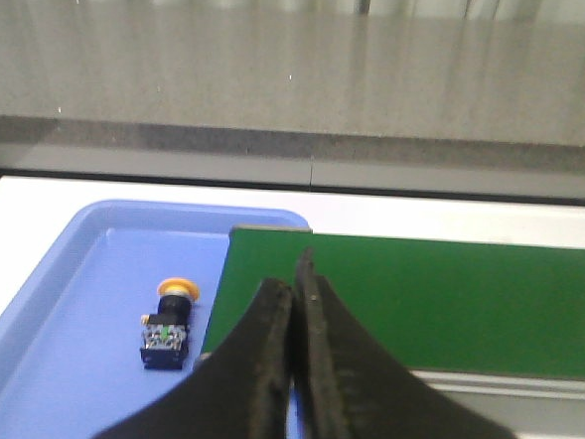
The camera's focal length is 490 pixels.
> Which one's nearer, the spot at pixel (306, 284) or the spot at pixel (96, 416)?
the spot at pixel (306, 284)
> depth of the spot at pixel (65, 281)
500 millimeters
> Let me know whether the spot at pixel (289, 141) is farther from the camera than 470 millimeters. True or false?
true
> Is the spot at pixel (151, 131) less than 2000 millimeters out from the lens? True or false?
true
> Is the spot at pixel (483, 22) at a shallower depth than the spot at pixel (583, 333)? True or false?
false
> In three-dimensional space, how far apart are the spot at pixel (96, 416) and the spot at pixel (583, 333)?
384 millimeters
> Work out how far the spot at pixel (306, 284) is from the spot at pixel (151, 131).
550 millimeters
